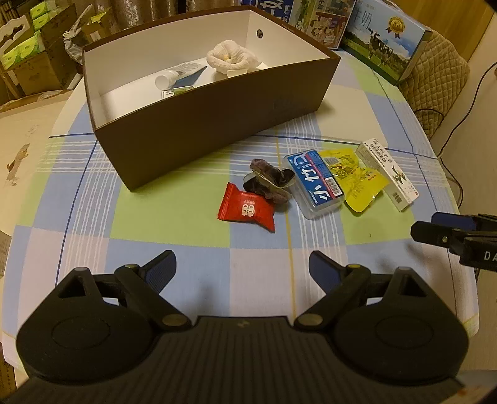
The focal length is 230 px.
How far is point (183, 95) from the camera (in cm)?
20.3
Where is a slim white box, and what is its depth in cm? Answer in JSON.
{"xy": [373, 154], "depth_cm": 31.9}
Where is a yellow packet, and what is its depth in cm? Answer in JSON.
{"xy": [361, 184], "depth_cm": 28.9}
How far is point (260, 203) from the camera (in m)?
0.262
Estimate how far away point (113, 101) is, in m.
0.350
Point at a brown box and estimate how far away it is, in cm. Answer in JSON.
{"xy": [147, 135], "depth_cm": 21.9}
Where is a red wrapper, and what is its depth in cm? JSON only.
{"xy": [239, 206], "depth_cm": 26.4}
